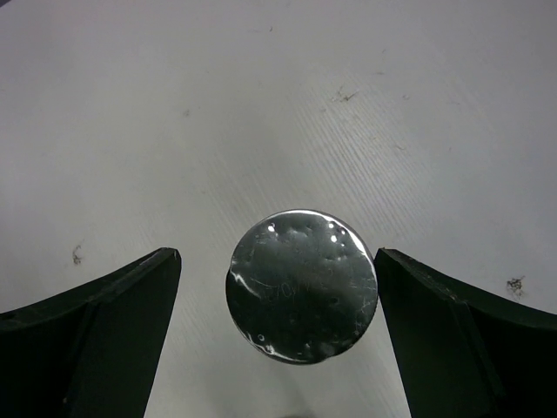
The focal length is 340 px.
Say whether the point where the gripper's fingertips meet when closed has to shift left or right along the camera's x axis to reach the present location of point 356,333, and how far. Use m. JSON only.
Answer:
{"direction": "right", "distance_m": 0.029}

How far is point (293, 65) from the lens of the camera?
0.967ft

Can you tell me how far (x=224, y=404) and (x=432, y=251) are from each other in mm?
199

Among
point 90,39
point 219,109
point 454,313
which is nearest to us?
point 454,313

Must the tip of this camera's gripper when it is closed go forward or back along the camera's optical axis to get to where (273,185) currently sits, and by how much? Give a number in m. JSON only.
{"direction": "forward", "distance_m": 0.134}

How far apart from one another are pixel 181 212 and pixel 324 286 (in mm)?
196

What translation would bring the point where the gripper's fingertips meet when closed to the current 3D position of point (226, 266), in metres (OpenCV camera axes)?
(-0.040, 0.027, 0.130)

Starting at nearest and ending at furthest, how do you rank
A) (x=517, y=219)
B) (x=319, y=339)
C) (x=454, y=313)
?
1. (x=454, y=313)
2. (x=319, y=339)
3. (x=517, y=219)

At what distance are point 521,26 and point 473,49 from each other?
41mm

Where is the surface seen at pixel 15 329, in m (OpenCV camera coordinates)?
(-0.047, 0.022, 0.061)

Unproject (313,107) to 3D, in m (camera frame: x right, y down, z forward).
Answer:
(0.032, -0.084, 0.287)

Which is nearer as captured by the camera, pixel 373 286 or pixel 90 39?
pixel 373 286

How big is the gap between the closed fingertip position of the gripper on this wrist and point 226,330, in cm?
15.0

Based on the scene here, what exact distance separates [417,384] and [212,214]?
212 mm

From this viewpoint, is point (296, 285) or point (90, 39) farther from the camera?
point (90, 39)

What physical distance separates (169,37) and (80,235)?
0.654ft

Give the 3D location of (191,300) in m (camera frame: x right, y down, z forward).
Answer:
(-0.068, 0.075, 0.280)

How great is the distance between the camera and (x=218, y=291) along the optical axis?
0.911ft

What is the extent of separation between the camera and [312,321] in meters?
0.122

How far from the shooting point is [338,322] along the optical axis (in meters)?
0.121

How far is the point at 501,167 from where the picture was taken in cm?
25.8

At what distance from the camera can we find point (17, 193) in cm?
31.9

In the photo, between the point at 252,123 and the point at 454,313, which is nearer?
the point at 454,313

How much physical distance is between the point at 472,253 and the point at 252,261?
19.9 centimetres

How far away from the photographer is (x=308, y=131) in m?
0.285

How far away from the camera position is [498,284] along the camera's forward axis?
0.247 meters

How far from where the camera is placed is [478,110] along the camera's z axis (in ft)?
0.875
